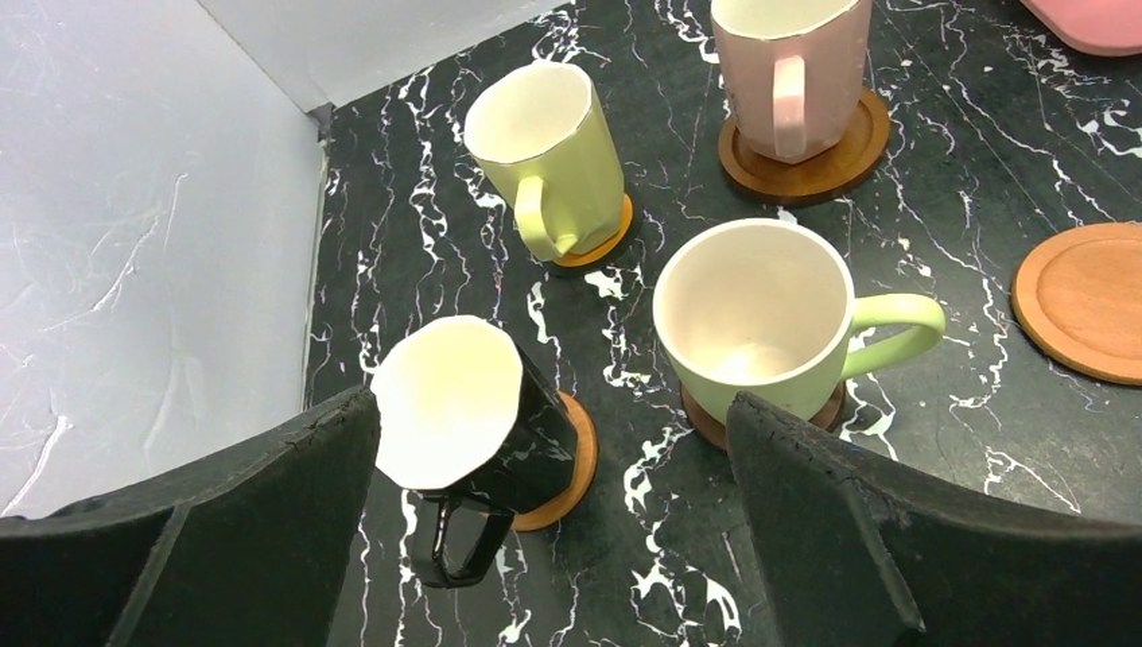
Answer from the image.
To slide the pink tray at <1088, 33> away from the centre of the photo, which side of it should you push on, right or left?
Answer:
left
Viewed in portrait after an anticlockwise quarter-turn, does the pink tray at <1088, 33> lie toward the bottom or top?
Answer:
top
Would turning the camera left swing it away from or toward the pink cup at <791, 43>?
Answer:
away from
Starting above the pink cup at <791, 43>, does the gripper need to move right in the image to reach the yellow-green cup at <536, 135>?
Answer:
no
